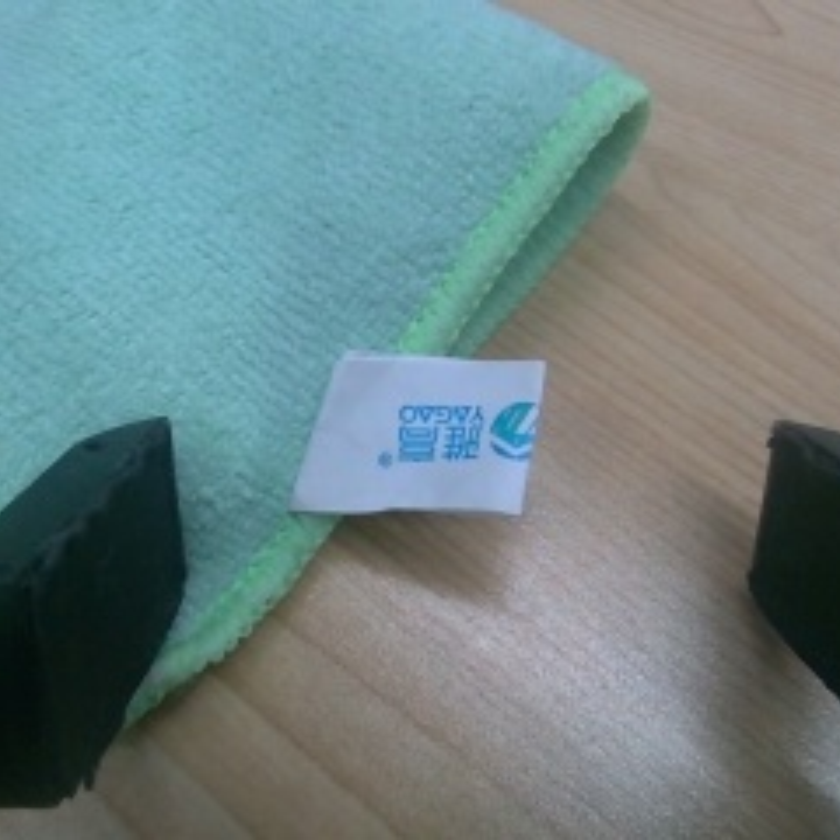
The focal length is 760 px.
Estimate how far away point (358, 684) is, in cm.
10.0
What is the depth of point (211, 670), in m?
0.10
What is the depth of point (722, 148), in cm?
14.2
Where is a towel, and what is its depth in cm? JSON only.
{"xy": [148, 201], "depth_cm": 10.6}
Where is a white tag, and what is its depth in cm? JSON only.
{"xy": [425, 428], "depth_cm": 8.9}
